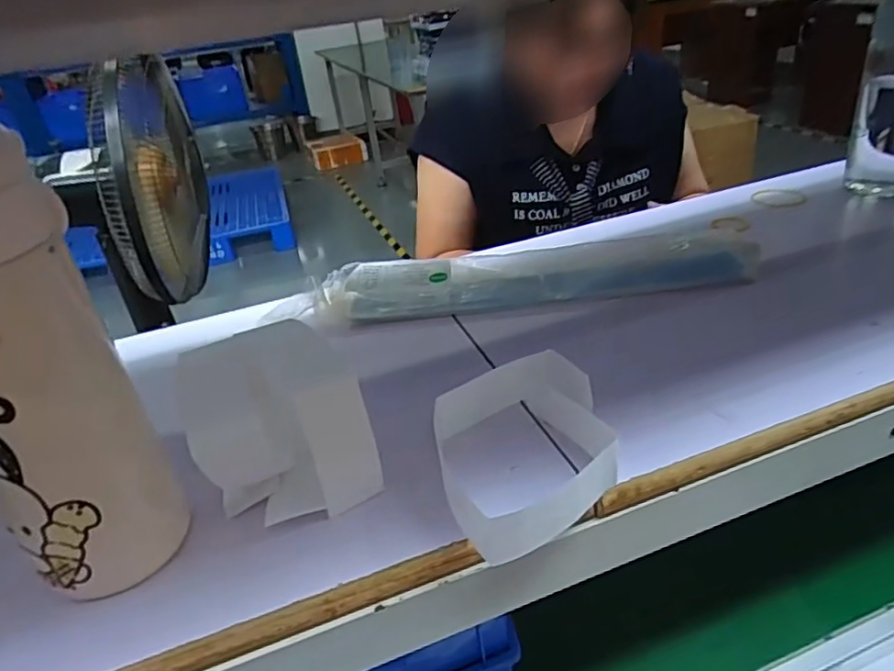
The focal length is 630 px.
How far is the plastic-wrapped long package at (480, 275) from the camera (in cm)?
48.7
